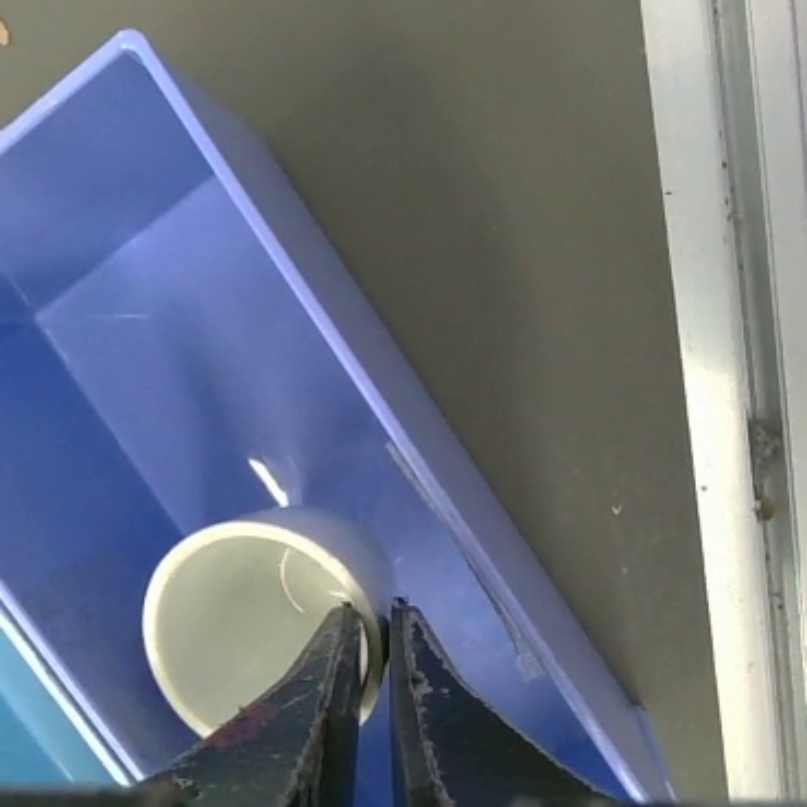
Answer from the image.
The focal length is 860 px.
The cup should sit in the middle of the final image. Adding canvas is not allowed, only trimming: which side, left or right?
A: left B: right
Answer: B
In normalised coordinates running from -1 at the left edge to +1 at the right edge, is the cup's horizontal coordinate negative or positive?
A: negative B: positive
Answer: A
